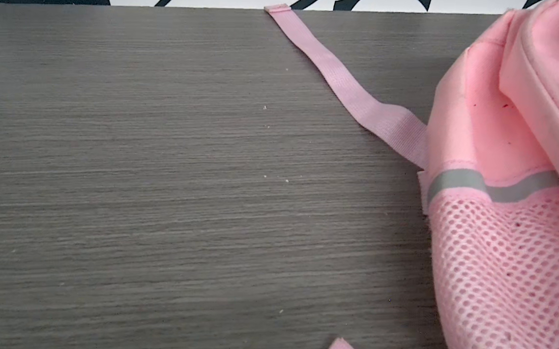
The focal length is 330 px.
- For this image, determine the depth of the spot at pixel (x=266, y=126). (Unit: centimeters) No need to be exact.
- About 26 centimeters from the camera.
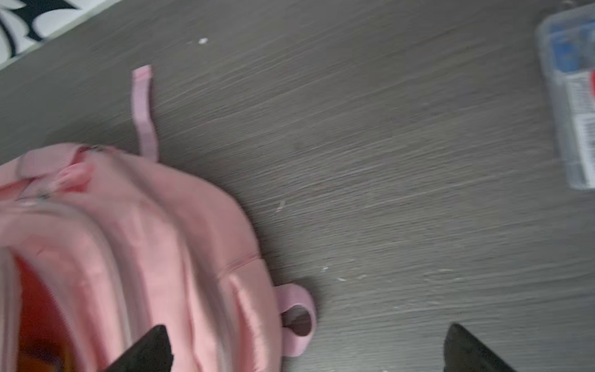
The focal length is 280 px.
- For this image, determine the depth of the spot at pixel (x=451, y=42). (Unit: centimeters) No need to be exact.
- About 24 centimeters from the camera.
